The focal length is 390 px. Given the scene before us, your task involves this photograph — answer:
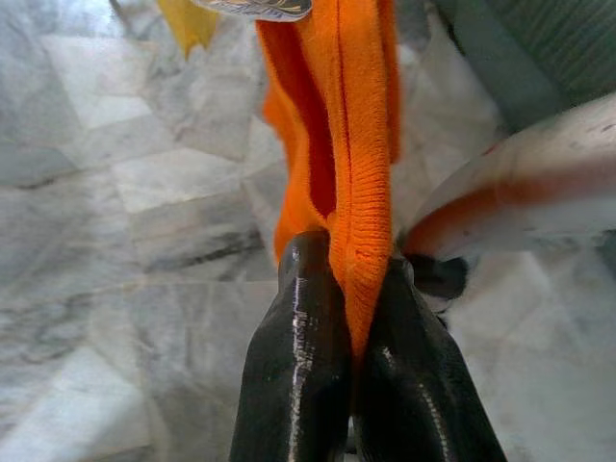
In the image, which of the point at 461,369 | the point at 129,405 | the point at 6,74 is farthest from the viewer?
the point at 6,74

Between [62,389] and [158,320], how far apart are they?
7.80 inches

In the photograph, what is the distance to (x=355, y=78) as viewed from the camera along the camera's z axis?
67 mm

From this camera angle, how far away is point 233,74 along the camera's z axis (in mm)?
1046

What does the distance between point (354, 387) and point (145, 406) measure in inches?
30.47

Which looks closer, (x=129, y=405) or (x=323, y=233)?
(x=323, y=233)

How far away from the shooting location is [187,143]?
94.6cm

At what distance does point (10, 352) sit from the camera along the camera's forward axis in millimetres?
735

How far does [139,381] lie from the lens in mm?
722

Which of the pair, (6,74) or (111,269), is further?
(6,74)

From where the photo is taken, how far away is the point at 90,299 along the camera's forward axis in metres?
0.79

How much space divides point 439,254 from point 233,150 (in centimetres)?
66.5

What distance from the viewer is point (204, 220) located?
865mm

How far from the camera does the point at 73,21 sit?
1.12 meters

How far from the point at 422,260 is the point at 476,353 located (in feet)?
1.54

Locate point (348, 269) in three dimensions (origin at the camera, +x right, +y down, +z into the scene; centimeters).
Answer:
(0.6, 0.7, 6.3)

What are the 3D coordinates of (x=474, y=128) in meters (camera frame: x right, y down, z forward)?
(0.401, -0.249, 0.969)

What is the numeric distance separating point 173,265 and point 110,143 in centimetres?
36.0

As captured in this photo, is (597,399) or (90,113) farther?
(90,113)

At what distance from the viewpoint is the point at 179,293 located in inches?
31.37

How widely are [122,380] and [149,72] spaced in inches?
30.48

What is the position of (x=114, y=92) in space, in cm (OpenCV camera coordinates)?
(-51.2, -35.1, 100.4)

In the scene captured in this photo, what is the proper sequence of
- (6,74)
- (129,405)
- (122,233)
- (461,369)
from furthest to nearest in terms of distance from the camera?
(6,74) → (122,233) → (129,405) → (461,369)
